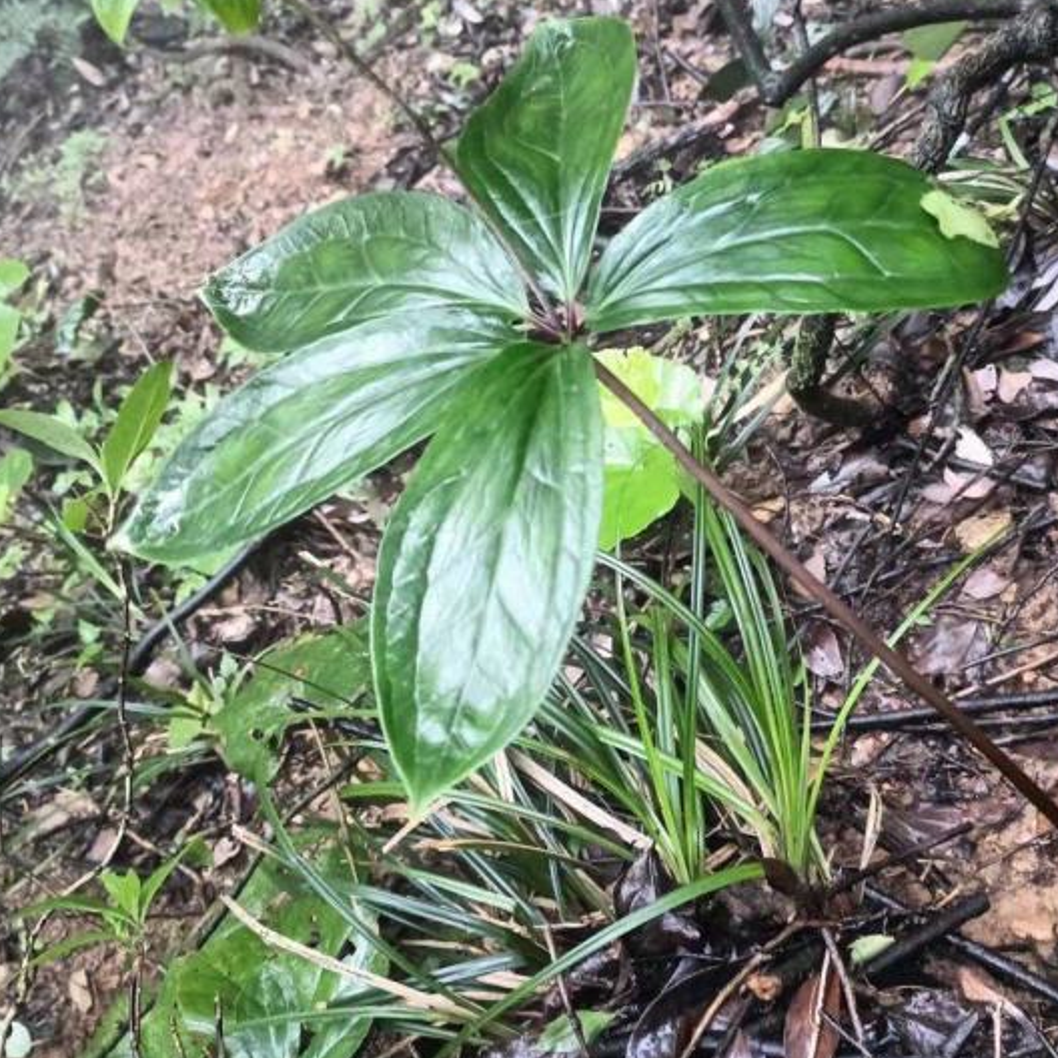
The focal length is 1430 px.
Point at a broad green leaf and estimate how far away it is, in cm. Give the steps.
Location: (487, 564)
Opposite edges: (415, 804), (552, 347)
Span in the image = √((552 - 415)² + (804 - 347)²) = 477 px
Physical span ≈ 13.2 cm
Distance = focal length × physical span / span in the image = 1430 × 13.2 / 477 = 39.6 cm
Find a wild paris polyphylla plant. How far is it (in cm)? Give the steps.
Location: (503, 359)
Opposite edges: (151, 560), (864, 151)
Span in the image = √((864 - 151)² + (560 - 151)²) = 822 px
Physical span ≈ 25.0 cm
Distance = focal length × physical span / span in the image = 1430 × 25.0 / 822 = 43.5 cm
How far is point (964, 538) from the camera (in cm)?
71.9
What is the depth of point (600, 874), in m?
0.66
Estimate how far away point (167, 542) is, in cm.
43.4
